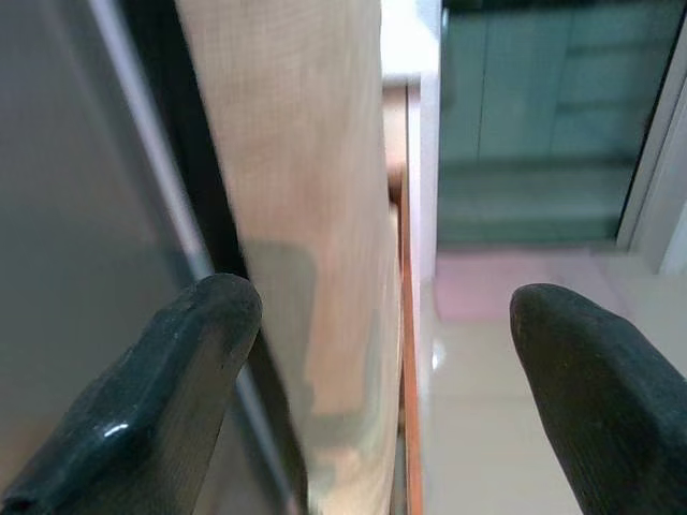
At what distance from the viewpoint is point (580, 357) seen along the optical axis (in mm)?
72

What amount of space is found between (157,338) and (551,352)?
7.1cm

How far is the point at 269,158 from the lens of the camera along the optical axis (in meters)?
0.114

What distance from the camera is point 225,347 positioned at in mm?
83

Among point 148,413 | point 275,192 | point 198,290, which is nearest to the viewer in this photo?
point 148,413

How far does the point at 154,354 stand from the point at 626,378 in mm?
69

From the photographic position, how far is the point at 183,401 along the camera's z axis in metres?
0.065

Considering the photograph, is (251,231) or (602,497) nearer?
(602,497)

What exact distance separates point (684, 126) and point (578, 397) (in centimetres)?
131.0

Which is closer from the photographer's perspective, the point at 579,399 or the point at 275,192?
the point at 579,399

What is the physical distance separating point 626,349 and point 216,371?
2.68 inches

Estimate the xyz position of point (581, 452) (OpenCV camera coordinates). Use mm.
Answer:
(40, 33, 73)

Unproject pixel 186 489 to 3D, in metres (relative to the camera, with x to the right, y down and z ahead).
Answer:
(-0.025, 0.037, 0.069)

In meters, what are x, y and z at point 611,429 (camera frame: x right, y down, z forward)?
(0.040, 0.026, 0.064)

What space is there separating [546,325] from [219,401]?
0.066 metres

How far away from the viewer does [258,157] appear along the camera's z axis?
0.368ft

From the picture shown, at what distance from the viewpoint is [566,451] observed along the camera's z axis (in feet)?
0.258

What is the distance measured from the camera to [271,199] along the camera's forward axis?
12.0 centimetres

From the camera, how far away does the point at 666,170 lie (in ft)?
3.647

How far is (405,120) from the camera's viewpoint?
2.022 ft

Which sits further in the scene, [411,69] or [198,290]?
[411,69]

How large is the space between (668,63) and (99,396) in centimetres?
139.6

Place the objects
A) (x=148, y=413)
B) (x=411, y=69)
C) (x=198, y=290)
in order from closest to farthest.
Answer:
(x=148, y=413)
(x=198, y=290)
(x=411, y=69)
